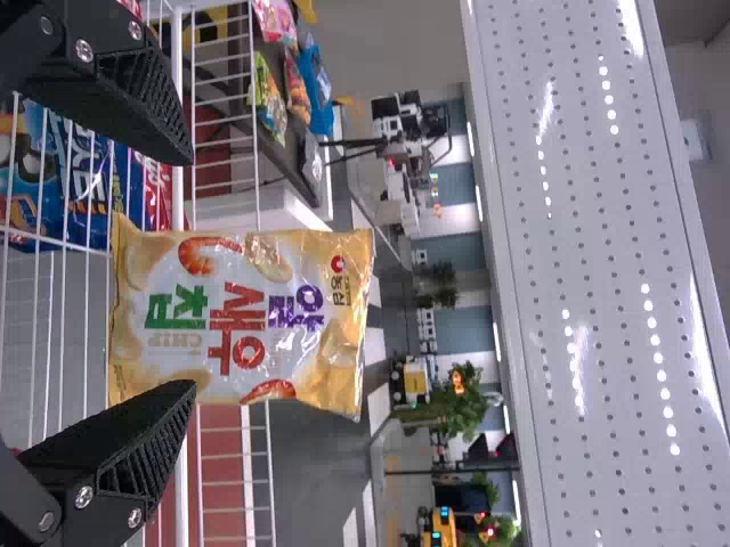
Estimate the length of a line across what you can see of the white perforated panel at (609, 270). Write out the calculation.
Actual span ≈ 19.2 cm
Opposite edges: (494, 288), (708, 256)
Span in the image = sqrt((708 - 494)^2 + (288 - 256)^2) = 216 px
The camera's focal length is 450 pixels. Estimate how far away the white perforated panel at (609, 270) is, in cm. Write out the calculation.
Depth = focal length * actual span / span in the image = 450 * 19.2 / 216 = 40.0 cm
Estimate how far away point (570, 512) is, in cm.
38.0
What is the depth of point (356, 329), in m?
0.414
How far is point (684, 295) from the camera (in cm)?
39.6
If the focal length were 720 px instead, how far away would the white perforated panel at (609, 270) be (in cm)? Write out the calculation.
Depth = focal length * actual span / span in the image = 720 * 19.2 / 216 = 64.0 cm
